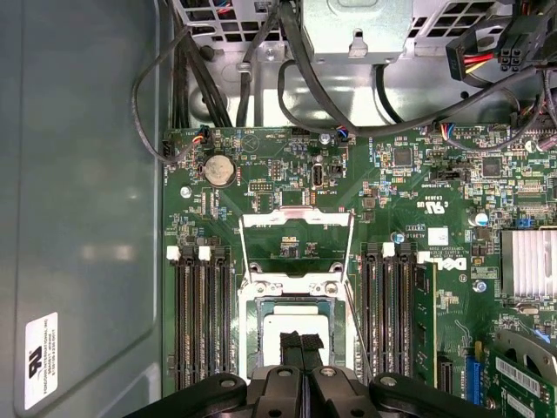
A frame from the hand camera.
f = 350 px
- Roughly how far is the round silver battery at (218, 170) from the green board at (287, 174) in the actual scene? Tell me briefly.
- It's about 4.6 centimetres.
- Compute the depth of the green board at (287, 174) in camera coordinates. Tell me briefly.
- Close to 23.2 centimetres.
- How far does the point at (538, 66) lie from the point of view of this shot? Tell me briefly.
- 20.3 centimetres, roughly.
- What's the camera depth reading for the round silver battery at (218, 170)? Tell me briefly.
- Around 22.8 centimetres.
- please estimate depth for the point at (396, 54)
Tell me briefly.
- I'd estimate 15.3 centimetres.
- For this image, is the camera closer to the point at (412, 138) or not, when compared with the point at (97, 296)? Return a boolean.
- False
